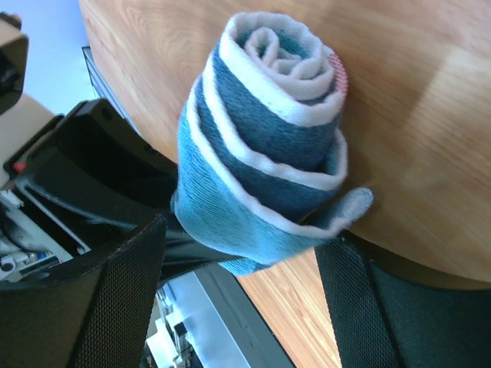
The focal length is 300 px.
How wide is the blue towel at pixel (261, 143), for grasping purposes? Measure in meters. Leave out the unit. 0.056
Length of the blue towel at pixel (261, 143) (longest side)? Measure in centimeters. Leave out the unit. 8.4
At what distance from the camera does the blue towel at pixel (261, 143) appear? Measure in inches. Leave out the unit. 3.5
